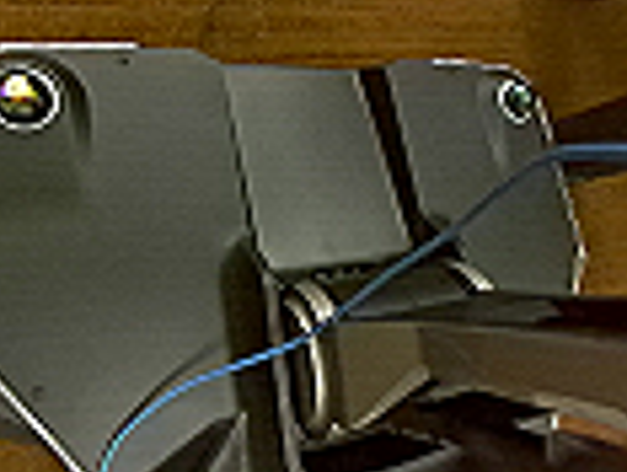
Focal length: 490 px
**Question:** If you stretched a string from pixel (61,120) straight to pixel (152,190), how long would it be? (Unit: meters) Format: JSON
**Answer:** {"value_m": 0.090}

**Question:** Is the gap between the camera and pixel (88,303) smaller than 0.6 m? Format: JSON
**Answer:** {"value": true}

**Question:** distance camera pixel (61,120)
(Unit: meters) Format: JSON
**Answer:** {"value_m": 0.398}

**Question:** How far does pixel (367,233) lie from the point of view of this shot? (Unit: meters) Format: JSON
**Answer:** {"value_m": 0.519}

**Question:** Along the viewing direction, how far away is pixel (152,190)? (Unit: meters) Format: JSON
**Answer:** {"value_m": 0.417}

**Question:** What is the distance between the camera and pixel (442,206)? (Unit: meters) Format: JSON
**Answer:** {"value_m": 0.531}

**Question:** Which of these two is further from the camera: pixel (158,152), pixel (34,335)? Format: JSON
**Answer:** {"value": "pixel (158,152)"}

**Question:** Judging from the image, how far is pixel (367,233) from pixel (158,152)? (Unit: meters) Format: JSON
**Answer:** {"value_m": 0.226}

